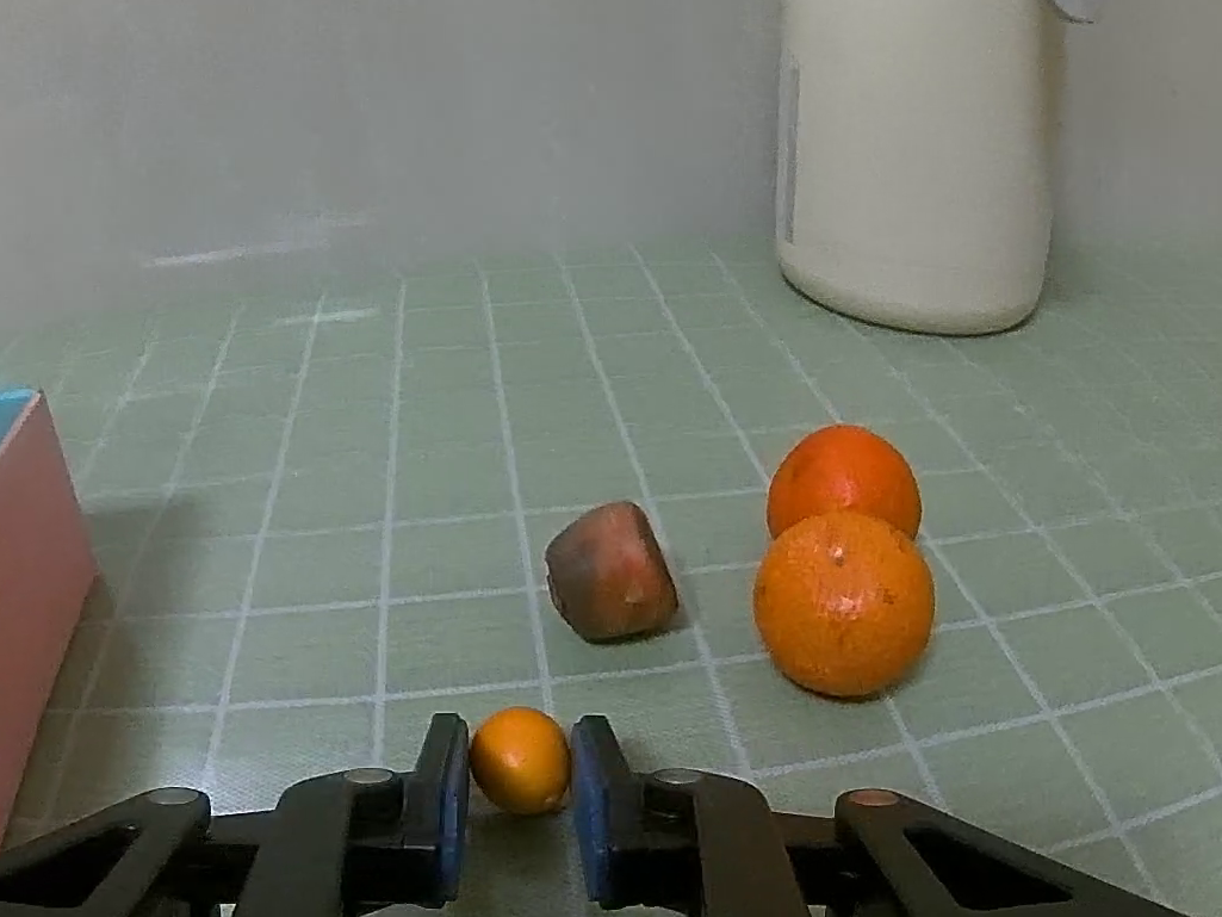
The brown fruit located at (611, 584) remains still. In the picture, must the small orange fruit located at (518, 751) travel down or up to get to it? Format: JSON

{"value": "up"}

With the gripper camera view in mind, would the brown fruit located at (611, 584) be wider than 5 cm? Format: JSON

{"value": false}

